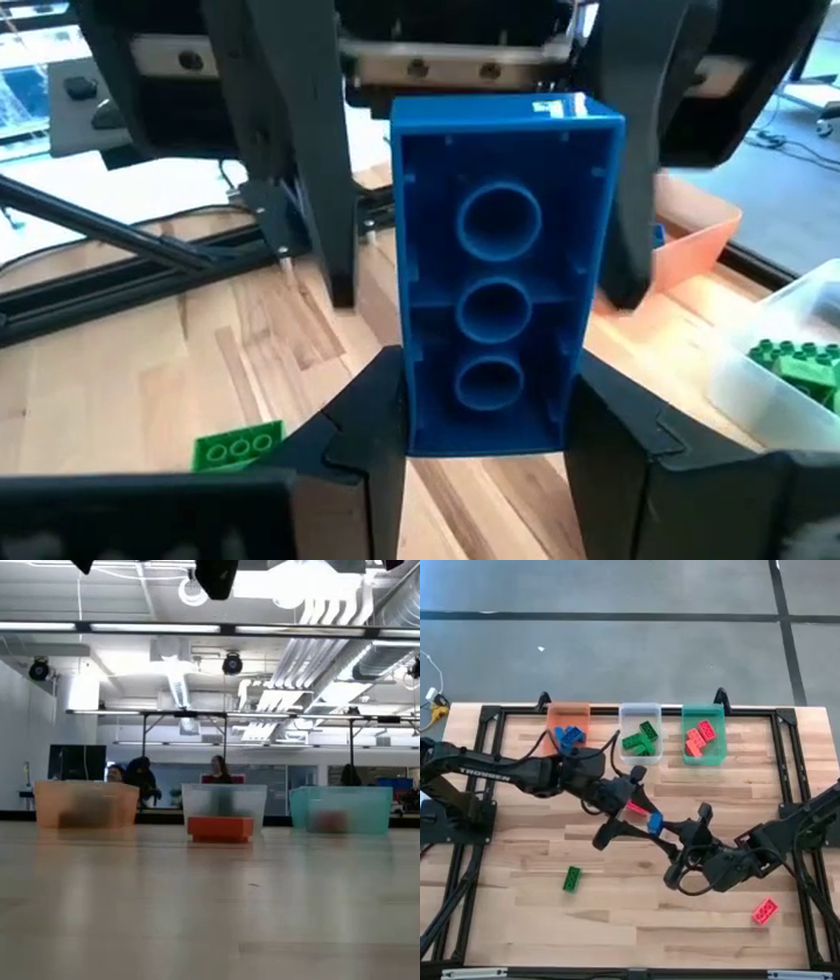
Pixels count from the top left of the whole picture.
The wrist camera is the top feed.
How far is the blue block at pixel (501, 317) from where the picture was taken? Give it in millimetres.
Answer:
It's 89mm away.
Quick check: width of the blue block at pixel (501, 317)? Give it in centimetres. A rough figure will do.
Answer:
Around 3cm, I'd say.
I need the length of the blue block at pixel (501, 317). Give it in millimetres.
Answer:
I'd guess 66mm.
